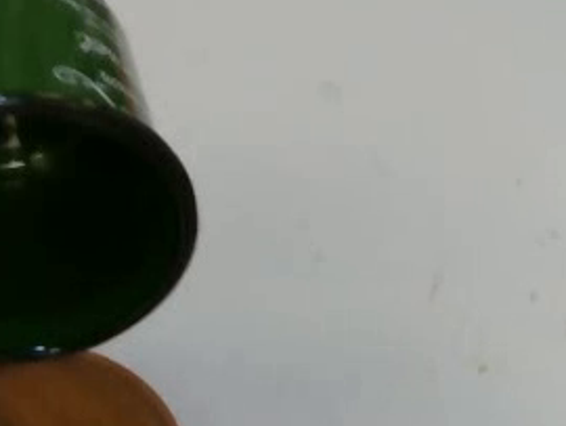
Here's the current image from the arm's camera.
What depth does the camera see the spot at (460, 114) at (centimetres)?
about 62.5 cm
What depth does the camera see the spot at (133, 406) at (centimetres)?
about 52.7 cm
What depth does the camera see the spot at (305, 406) at (centimetres)?
about 53.8 cm
What depth does the camera see the spot at (313, 414) at (centimetres)?
about 53.5 cm
What depth does the camera see the spot at (307, 290) at (centimetres)?
about 57.3 cm
What depth does the camera see the spot at (453, 252) at (centimetres)?
about 57.6 cm
Give an estimate of the distance between the spot at (460, 114) and the spot at (133, 406). Give it in centimetres.
about 22.0 cm
Camera-to-spot at (453, 189) range (centimetres)?
about 59.8 cm
